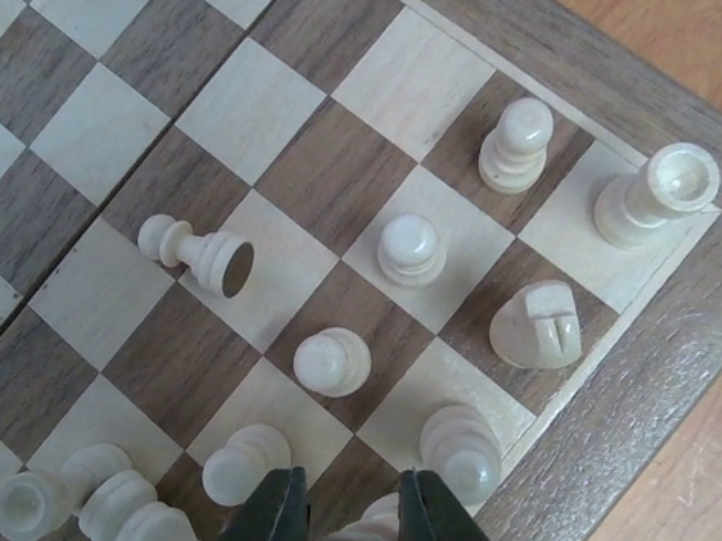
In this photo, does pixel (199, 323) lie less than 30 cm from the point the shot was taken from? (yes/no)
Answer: yes
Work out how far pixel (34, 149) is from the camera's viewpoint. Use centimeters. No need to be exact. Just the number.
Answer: 16
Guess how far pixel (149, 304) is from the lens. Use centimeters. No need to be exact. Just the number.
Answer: 15
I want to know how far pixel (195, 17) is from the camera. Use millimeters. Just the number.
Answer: 162
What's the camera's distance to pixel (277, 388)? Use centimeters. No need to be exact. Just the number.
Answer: 14
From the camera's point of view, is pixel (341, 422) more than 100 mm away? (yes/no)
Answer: yes
